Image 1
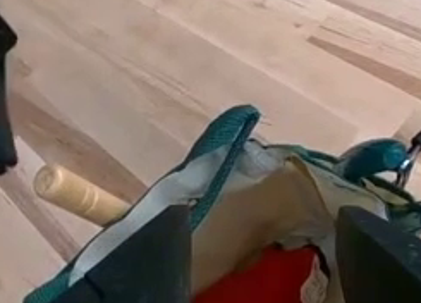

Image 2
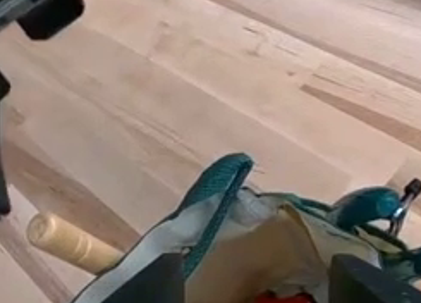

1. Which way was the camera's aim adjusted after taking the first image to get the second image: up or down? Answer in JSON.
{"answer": "up"}
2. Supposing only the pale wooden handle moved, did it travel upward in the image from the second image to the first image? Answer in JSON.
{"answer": "yes"}
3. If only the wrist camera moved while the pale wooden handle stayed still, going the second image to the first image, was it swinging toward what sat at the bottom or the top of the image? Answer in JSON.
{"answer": "the bottom"}
